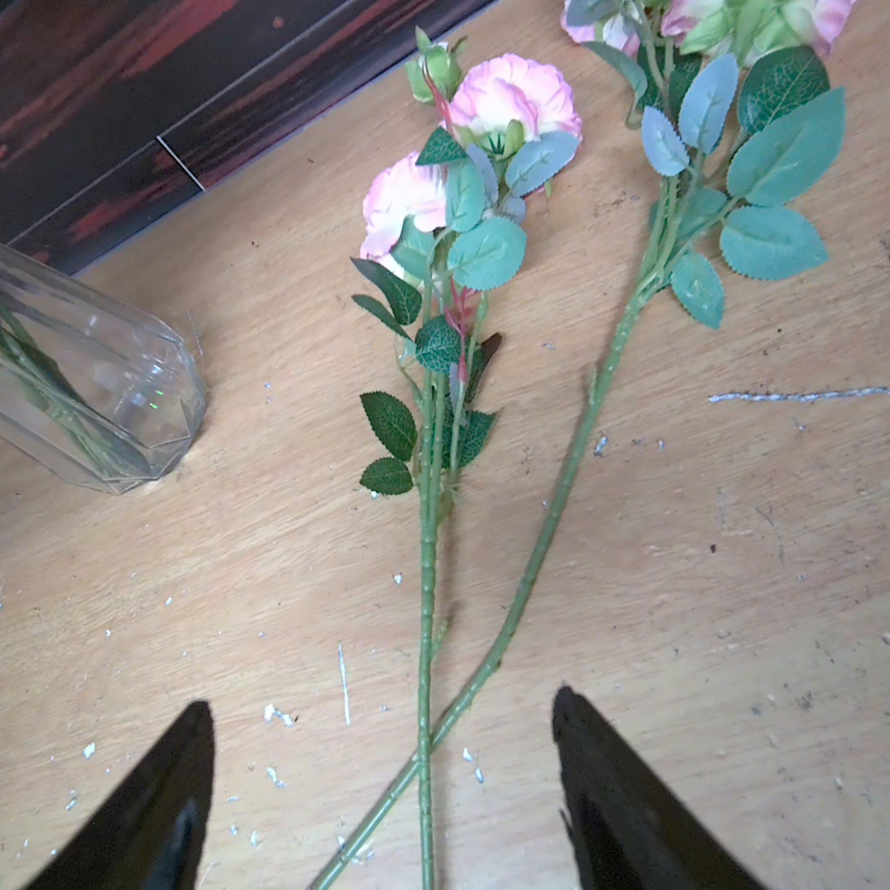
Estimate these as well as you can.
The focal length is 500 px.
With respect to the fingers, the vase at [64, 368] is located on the left.
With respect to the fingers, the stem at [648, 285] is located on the right.
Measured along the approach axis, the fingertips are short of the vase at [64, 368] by 197 mm.
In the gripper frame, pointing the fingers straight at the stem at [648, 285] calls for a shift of 120 mm to the right and 47 mm up.
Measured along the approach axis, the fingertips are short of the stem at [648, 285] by 165 mm.
